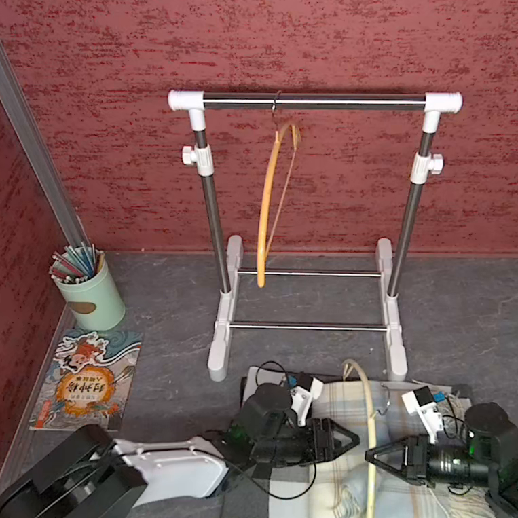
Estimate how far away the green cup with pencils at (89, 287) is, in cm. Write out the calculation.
Endpoints: (65, 299), (113, 275)
Real span ~ 11.3 cm
Span in pixels = sqrt((113 - 65)**2 + (299 - 275)**2) = 54 px
Focal length ~ 490 px
Distance = focal length * real span / span in pixels = 490 * 11.3 / 54 = 102.5 cm
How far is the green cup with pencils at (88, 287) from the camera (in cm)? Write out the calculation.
Endpoints: (68, 246), (109, 328)
Real span ~ 19.3 cm
Span in pixels = sqrt((109 - 68)**2 + (328 - 246)**2) = 92 px
Distance = focal length * real span / span in pixels = 490 * 19.3 / 92 = 102.8 cm
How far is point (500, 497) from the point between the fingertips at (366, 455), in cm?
20.8
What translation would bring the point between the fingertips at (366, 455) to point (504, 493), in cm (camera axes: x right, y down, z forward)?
16.2, 0.8, -13.4
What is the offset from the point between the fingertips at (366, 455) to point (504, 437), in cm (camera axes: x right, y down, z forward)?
15.6, -7.0, -15.0
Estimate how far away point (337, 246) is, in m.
1.259
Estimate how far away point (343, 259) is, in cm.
123.8
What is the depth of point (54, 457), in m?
0.479
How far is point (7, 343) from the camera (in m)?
0.951
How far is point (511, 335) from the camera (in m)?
1.087
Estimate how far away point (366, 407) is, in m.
0.818
